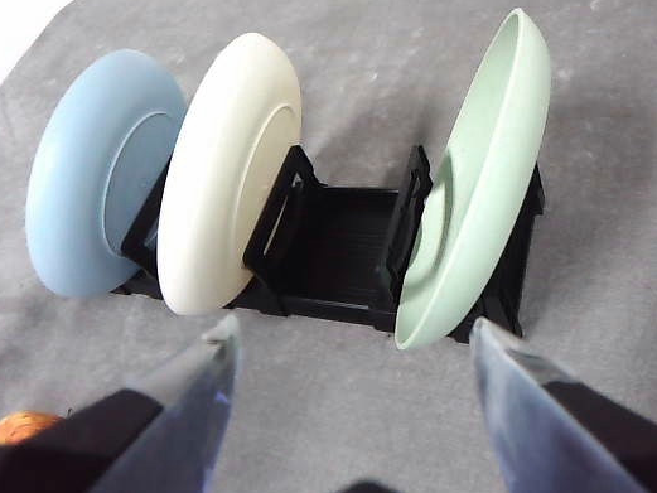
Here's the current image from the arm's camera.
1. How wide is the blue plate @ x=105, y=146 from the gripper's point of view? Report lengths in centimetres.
9.2 cm
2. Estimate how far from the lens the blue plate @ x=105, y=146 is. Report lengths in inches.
15.7 in
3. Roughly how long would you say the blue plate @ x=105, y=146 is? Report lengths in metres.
0.193 m
